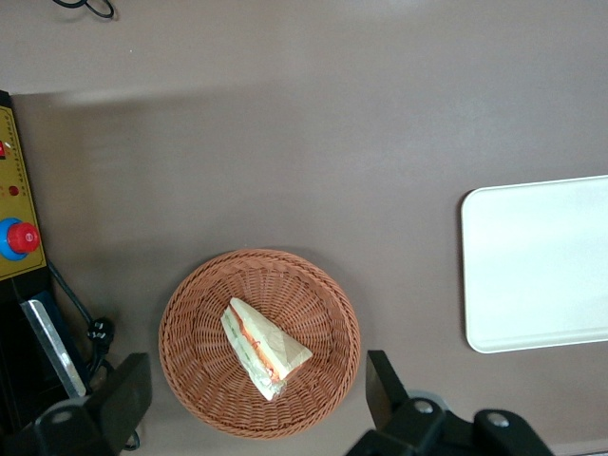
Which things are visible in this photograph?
The photograph shows a wrapped sandwich in a round wicker basket, a white rectangular tray, a black and yellow device with a red button, some black cables, and parts of a black gripper on a grey surface.
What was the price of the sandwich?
The photograph cannot show its price.
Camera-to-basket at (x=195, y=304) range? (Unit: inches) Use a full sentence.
The distance between the lens and the basket at (x=195, y=304) is 22.0 inches.
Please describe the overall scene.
A grey surface is seen from above, with a sandwich resting in a woven basket near the lower centre and a white, round-cornered rectangular object at the right. A black and yellow device with a red button stands at the left edge, with black cables beside it. Dark gripper parts extend into the view from the bottom.
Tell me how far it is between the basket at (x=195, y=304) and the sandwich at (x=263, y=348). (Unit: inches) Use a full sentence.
The sandwich at (x=263, y=348) lies at a distance from the basket at (x=195, y=304) of about 5.5 inches.
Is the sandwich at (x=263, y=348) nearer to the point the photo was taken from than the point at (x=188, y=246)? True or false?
True.
